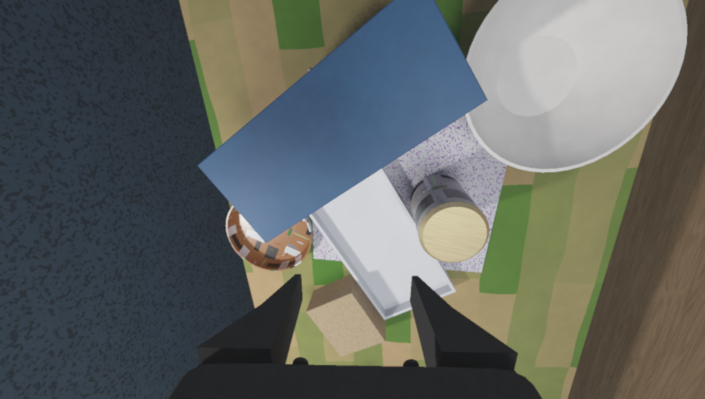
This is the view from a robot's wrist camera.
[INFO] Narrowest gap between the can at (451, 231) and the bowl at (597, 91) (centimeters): 5.0 centimeters
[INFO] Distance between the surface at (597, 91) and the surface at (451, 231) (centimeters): 22.8 centimeters
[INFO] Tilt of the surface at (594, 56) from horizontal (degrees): 44 degrees
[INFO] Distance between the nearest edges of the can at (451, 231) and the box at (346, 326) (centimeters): 14.3 centimeters
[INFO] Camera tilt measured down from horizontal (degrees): 68 degrees
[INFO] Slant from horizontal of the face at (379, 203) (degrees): 0 degrees
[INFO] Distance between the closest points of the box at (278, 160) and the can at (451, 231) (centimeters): 7.8 centimeters
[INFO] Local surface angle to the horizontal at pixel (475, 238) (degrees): 0 degrees
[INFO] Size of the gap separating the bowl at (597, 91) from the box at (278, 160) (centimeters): 0.5 centimeters
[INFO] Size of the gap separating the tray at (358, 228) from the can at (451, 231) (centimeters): 0.5 centimeters
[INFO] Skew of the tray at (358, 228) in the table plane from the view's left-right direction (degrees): 58 degrees
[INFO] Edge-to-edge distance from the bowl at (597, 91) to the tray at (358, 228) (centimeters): 11.9 centimeters
